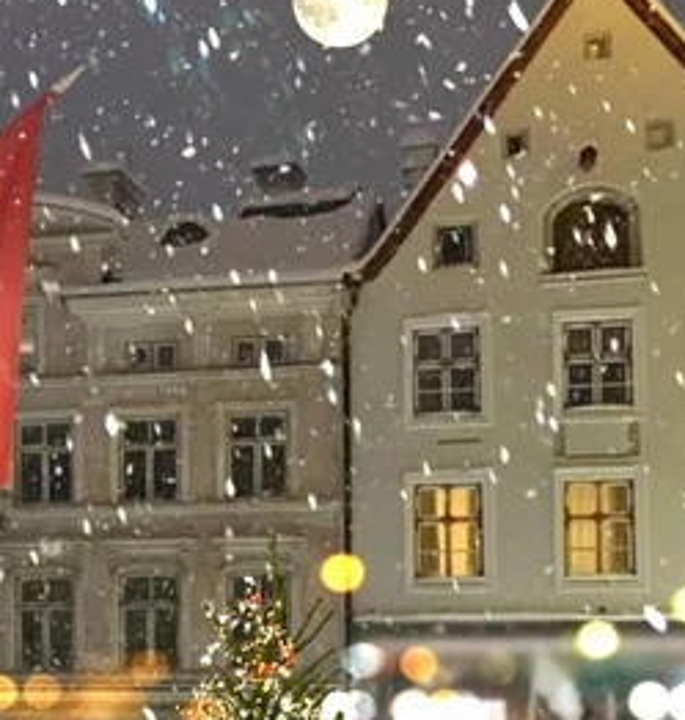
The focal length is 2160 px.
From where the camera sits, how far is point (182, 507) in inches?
1621

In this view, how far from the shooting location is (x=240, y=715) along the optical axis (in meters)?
8.84

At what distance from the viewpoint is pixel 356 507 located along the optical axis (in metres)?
39.8

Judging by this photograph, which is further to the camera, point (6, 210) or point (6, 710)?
point (6, 710)

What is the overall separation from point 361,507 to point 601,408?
15.5 feet

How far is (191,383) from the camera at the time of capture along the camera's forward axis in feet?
135

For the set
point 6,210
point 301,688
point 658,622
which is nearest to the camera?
point 301,688

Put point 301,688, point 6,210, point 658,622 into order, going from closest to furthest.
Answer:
point 301,688 → point 6,210 → point 658,622

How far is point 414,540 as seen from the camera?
128 ft

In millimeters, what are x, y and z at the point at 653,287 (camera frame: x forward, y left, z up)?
(38685, -5479, 1269)

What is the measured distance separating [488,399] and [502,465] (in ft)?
3.99

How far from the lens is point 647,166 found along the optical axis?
1529 inches

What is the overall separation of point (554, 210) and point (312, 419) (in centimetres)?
587

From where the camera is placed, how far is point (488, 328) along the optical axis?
39.2 meters

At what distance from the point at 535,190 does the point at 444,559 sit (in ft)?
22.2

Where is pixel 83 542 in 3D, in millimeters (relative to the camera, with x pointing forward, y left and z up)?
(41590, 5002, -3528)

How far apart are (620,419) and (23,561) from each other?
11942mm

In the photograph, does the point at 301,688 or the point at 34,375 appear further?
the point at 34,375

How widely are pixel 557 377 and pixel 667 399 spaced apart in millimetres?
1979

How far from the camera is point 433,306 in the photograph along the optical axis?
39509 millimetres

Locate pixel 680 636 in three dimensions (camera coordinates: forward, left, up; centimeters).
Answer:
(3787, -593, -484)

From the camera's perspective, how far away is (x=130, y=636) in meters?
41.2
